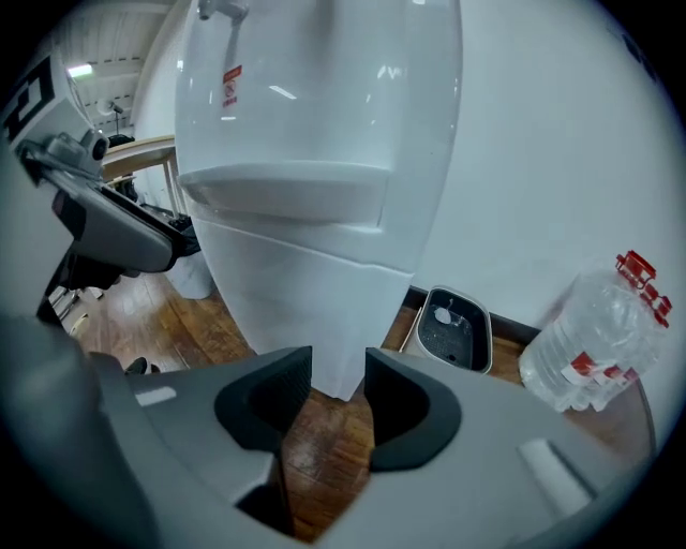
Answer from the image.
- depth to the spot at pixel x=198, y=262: 474 millimetres.
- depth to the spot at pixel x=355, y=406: 287 millimetres.
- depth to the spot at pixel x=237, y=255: 149 millimetres.
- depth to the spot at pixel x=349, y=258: 108 millimetres.
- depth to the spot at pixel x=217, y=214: 134 millimetres.
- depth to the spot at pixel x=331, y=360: 184 millimetres.
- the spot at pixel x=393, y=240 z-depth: 104 millimetres.
